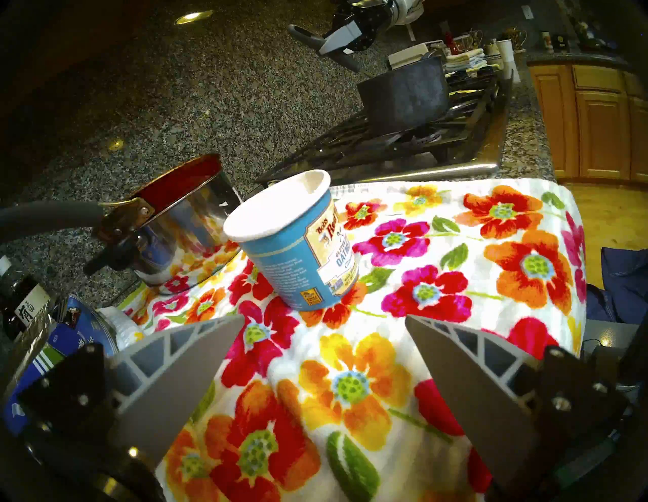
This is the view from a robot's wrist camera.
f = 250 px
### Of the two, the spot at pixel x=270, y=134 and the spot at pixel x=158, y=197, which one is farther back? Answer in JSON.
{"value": "spot at pixel x=270, y=134"}

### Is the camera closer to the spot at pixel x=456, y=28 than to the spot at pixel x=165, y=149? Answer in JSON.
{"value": false}

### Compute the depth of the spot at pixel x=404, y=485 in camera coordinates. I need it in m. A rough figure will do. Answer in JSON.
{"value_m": 0.08}

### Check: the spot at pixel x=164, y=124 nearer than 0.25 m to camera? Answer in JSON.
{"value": false}

